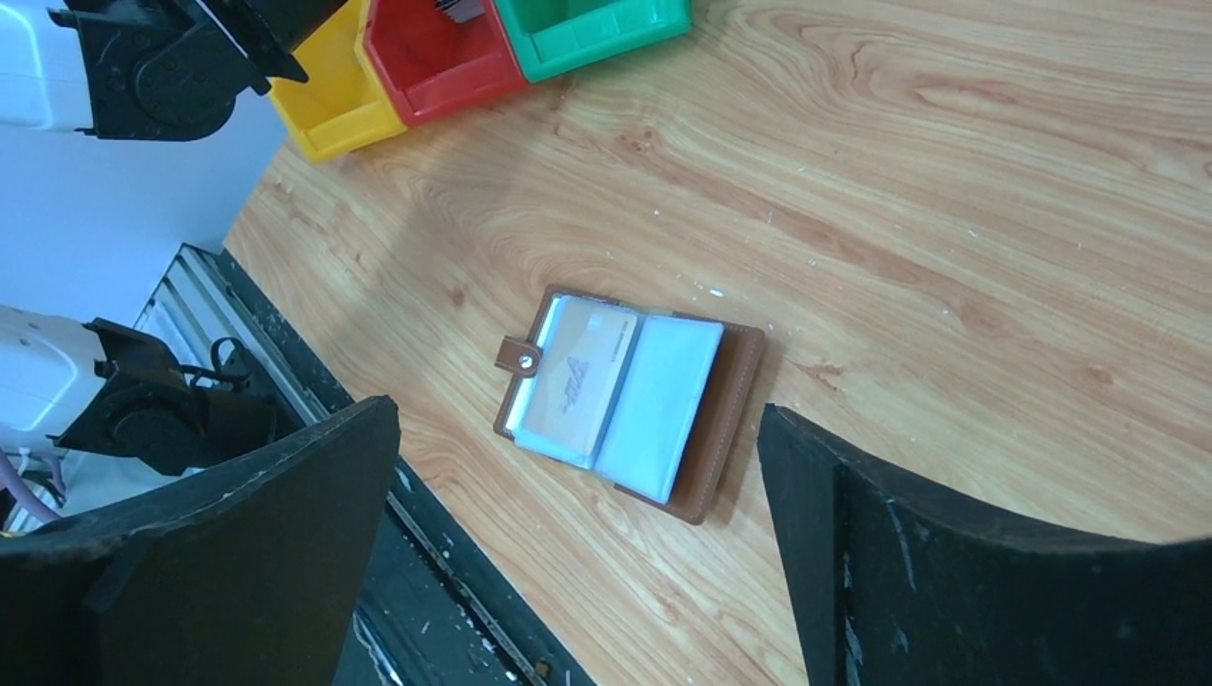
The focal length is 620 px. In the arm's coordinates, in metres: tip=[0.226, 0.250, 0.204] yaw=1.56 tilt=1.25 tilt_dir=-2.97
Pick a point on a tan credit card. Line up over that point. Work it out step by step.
Tan credit card: pixel (586, 346)
Going straight down, the gripper lands at: (774, 482)
Offset right in the image ≈ -0.102 m
Offset up in the image ≈ 0.084 m
Image right, in the arm's axes = (cos(yaw), sin(yaw)) = (cos(1.56), sin(1.56)) = (0.011, 1.000)
Image up, in the arm's axes = (-sin(yaw), cos(yaw)) = (-1.000, 0.011)
Move = offset right · image right + offset up · image up = -0.102 · (0.011, 1.000) + 0.084 · (-1.000, 0.011) = (-0.085, -0.101) m
Goal = tip + move = (0.226, 0.250) + (-0.085, -0.101) = (0.141, 0.149) m
Distance to move = √((-0.085)² + (-0.101)²) = 0.132 m
Already lined up (within 0.02 m)? 0.132 ≥ 0.02, so no
